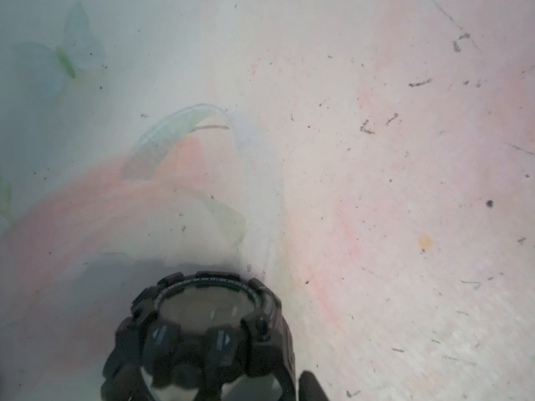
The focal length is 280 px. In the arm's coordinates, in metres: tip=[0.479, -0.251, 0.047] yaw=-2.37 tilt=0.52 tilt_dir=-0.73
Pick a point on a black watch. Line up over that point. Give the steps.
Black watch: at (201, 352)
Going straight down, the gripper lands at: (262, 340)
Error right in the image ≈ -0.017 m
Error up in the image ≈ 0.011 m (as if seen from straight overhead; perspective puts the point's pixel below the landing spot)
Image right, in the arm's axes = (cos(yaw), sin(yaw)) = (cos(-2.37), sin(-2.37)) = (-0.717, -0.697)
Image up, in the arm's axes = (-sin(yaw), cos(yaw)) = (0.697, -0.717)
Move = error right × image right + error up × image up = -0.017 × (-0.717, -0.697) + 0.011 × (0.697, -0.717) = (0.020, 0.004) m
New position = tip + move = (0.479, -0.251) + (0.020, 0.004) = (0.499, -0.247) m
Length of the move = √(0.020² + 0.004²) = 0.02040 m
Lined up already (within 0.02 m)? 0.02040 ≥ 0.02, so no
